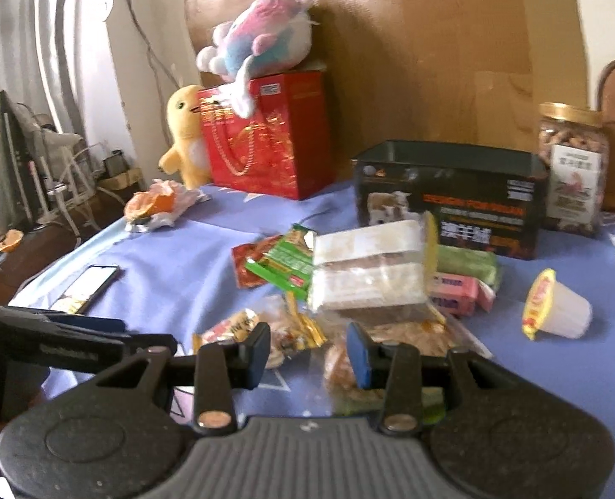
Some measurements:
I need to know which is nearer the camera, pixel (x=290, y=145) or pixel (x=175, y=272).
Answer: Of pixel (x=290, y=145) and pixel (x=175, y=272), the shallower in depth is pixel (x=175, y=272).
Is the camera more than 50 centimetres away from pixel (x=122, y=291)?
Answer: nope
Say whether pixel (x=416, y=99) sits closer to the lens than pixel (x=254, y=247) does.
Answer: nope
Report the depth value at pixel (x=112, y=286). Report lengths in cm.
Answer: From the viewpoint of this photo, pixel (x=112, y=286) is 33.8 centimetres away.
Depth reading at pixel (x=118, y=295)? Report lengths in cm.
Answer: Seen from the camera, pixel (x=118, y=295) lies at a depth of 31.8 centimetres.
